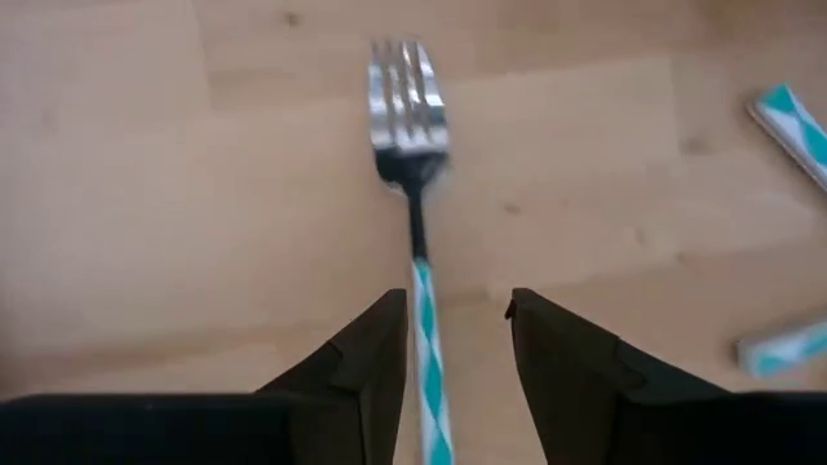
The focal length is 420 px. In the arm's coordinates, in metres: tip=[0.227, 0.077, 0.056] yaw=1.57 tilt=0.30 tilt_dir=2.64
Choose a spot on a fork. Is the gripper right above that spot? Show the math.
Fork: at (408, 129)
Where the gripper would land: (420, 272)
Offset right in the image: about -0.005 m
Offset up in the image: about 0.055 m
Image right, in the arm's axes = (cos(yaw), sin(yaw)) = (cos(1.57), sin(1.57)) = (0.001, 1.000)
Image up, in the arm's axes = (-sin(yaw), cos(yaw)) = (-1.000, 0.001)
Move = offset right * image right + offset up * image up = -0.005 * (0.001, 1.000) + 0.055 * (-1.000, 0.001) = (-0.055, -0.005) m
Goal = tip + move = (0.227, 0.077) + (-0.055, -0.005) = (0.172, 0.072) m
Length of the move = sqrt((-0.055)^2 + (-0.005)^2) = 0.055 m
Lined up (within 0.02 m)? 0.055 >= 0.02, so no
